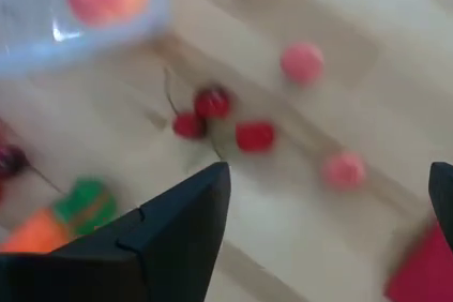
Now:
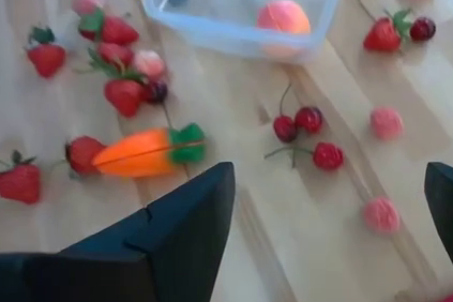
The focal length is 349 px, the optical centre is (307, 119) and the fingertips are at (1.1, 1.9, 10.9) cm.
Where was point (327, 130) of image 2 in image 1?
[237, 102]
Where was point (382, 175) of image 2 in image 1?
[323, 122]
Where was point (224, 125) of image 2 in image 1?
[118, 154]
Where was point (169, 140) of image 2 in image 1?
[62, 220]
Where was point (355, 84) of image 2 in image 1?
[240, 24]
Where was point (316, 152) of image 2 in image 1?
[240, 139]
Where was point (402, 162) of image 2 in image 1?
[338, 96]
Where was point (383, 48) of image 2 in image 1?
out of view
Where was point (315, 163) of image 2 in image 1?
[244, 150]
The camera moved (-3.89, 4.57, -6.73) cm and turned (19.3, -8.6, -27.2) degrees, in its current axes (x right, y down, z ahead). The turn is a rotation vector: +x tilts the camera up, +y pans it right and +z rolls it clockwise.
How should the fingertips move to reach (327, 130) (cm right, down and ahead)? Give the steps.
Match in image 1: (237, 102)
Lens distortion: small
Without the rotation = (237, 102) rotated by (-19.3, 8.6, 27.2) degrees = (275, 199)
Shift in y = 199 - 130 = 69 px
Pixels from centre = 199 - 119 = 80 px
Depth = (focal length × move down - pixels from centre × move ahead) / shift = (349 × 4.57 - 80 × (-6.73)) / 69 = (1594.93 - (-538.4)) / 69 = 2133.33 / 69 = 30.9 cm
Right of the camera = (x - centre x) × depth / focal length = (327 - 307) × 30.9 / 349 = 1.8 cm
Down from the camera = (y - centre y) × depth / focal length = (130 - 119) × 30.9 / 349 = 1.0 cm
Offset = (right, down, depth) - fingertips = (1.8, 1.0, 30.9) - (1.1, 1.9, 10.9) = (0.7, -0.9, 20.0) cm
Between the fingers? no
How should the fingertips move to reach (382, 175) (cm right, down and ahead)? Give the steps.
Match in image 1: (323, 122)
Lens distortion: small
Without the rotation = (323, 122) rotated by (-19.3, 8.6, 27.2) degrees = (345, 262)
Shift in y = 262 - 175 = 87 px
Pixels from centre = 262 - 119 = 143 px
Depth = (focal length × move down - pixels from centre × move ahead) / shift = (349 × 4.57 - 143 × (-6.73)) / 87 = (1594.93 - (-962.39)) / 87 = 2557.32 / 87 = 29.4 cm
Right of the camera = (x - centre x) × depth / focal length = (382 - 307) × 29.4 / 349 = 6.3 cm
Down from the camera = (y - centre y) × depth / focal length = (175 - 119) × 29.4 / 349 = 4.7 cm
Offset = (right, down, depth) - fingertips = (6.3, 4.7, 29.4) - (1.1, 1.9, 10.9) = (5.2, 2.8, 18.5) cm
Between the fingers? no
